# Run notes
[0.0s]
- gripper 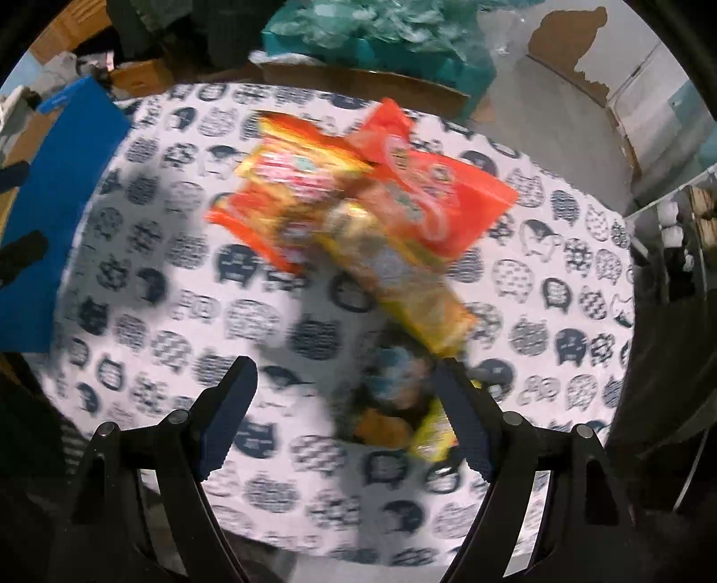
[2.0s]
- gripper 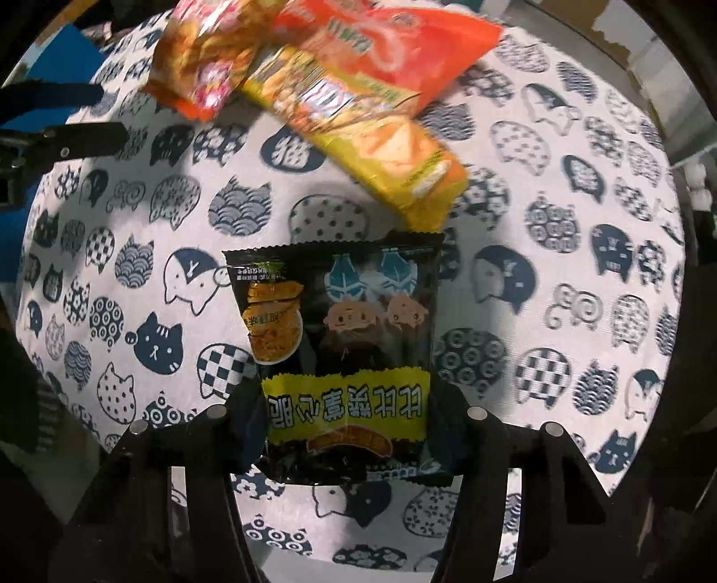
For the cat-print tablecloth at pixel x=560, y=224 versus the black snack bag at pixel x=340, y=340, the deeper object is the cat-print tablecloth.
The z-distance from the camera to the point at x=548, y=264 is 131 millimeters.
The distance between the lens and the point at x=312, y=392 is 90 millimeters.
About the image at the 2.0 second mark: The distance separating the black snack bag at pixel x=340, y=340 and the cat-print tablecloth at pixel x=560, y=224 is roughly 145 millimeters.
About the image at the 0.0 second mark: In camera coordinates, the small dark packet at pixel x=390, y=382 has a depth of 181 millimeters.
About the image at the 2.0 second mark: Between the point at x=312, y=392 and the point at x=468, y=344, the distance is 84 millimeters.
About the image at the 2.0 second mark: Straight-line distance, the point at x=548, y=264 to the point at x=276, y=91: 177 millimeters.
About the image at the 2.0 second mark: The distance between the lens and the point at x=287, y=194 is 142 millimeters.
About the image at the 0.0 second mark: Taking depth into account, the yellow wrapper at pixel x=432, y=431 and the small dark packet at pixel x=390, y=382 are 46 millimeters apart.
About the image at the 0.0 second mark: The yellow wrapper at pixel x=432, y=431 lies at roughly 165 millimeters from the camera.
